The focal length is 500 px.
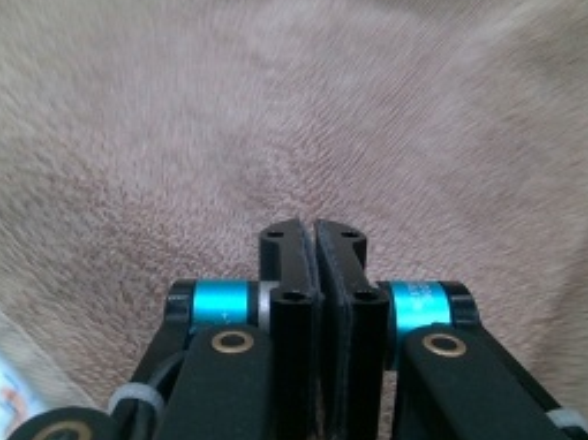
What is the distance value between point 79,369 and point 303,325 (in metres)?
0.044

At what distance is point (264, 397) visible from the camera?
0.060 metres

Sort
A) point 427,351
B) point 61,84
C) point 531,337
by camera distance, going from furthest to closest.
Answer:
point 61,84 → point 531,337 → point 427,351

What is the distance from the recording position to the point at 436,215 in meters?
0.137

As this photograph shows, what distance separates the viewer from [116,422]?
0.058m

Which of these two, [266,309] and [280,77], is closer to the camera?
[266,309]

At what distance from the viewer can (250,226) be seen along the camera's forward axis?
4.81 inches

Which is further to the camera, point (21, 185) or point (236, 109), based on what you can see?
point (236, 109)

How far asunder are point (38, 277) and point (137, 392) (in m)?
0.047

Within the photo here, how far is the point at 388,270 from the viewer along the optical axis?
0.122 metres

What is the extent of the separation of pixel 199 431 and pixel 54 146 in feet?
0.315

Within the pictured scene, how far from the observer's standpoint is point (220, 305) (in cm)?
8.2

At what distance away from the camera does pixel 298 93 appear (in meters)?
0.162

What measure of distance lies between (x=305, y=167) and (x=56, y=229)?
6.6cm

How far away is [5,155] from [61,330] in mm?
52

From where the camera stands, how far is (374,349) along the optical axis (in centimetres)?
7.9

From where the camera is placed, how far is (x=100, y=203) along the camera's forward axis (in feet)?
0.375

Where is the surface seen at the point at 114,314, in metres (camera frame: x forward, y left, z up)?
(0.097, 0.036, -0.019)

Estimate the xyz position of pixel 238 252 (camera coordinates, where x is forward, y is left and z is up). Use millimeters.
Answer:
(117, 13, -8)

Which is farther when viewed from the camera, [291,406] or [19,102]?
[19,102]

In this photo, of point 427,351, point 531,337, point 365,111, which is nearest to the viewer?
point 427,351

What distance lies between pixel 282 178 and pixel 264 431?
0.086 meters

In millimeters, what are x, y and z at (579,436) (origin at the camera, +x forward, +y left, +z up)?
(62, -35, -26)
